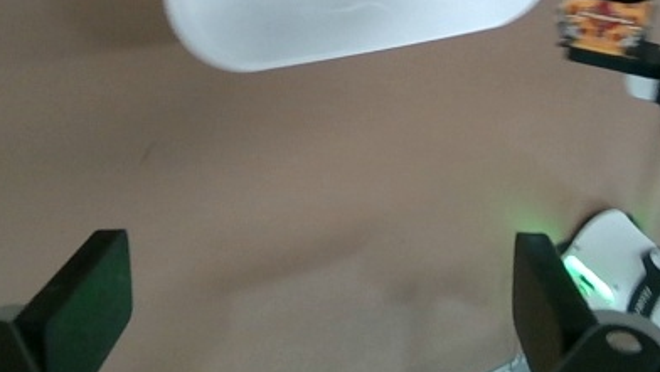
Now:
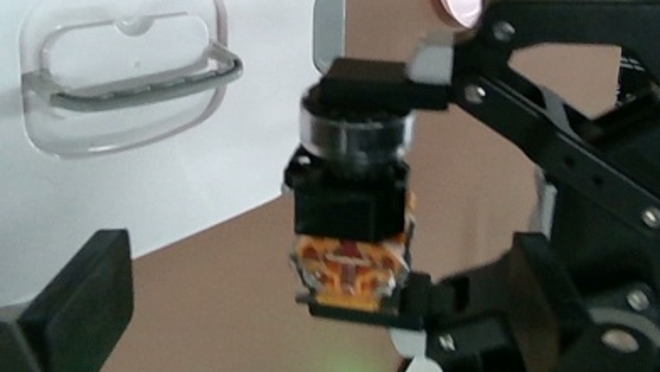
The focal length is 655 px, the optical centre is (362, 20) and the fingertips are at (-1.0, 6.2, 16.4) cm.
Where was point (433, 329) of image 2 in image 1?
out of view
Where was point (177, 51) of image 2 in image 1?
out of view
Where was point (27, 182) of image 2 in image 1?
out of view
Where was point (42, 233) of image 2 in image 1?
[328, 13]
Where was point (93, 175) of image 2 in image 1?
out of view
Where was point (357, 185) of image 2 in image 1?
out of view
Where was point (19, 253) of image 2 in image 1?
[312, 24]
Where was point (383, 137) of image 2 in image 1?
out of view
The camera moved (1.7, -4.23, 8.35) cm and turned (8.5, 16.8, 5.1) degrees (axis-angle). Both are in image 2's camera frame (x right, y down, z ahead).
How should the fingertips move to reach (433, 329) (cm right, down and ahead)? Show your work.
Same point in image 1: out of view, so can't triangulate
Depth by eye ≈ 20.6 cm
Right of the camera = (x − centre x) × depth ÷ focal length = (433 − 362) × 20.6 ÷ 655 = 2.2 cm
Down from the camera = (y − centre y) × depth ÷ focal length = (329 − 20) × 20.6 ÷ 655 = 9.7 cm
From the fingertips = (right, down, depth) − fingertips = (2.2, 9.7, 20.6) − (-1.0, 6.2, 16.4) = (3.2, 3.5, 4.2) cm
Between the fingers? no
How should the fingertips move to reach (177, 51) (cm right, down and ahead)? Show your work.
Same point in image 1: out of view, so can't triangulate
Depth by eye ≈ 38.2 cm
Right of the camera = (x − centre x) × depth ÷ focal length = (177 − 362) × 38.2 ÷ 655 = -10.8 cm
Down from the camera = (y − centre y) × depth ÷ focal length = (51 − 20) × 38.2 ÷ 655 = 1.8 cm
From the fingertips = (right, down, depth) − fingertips = (-10.8, 1.8, 38.2) − (-1.0, 6.2, 16.4) = (-9.8, -4.4, 21.8) cm
Between the fingers? no
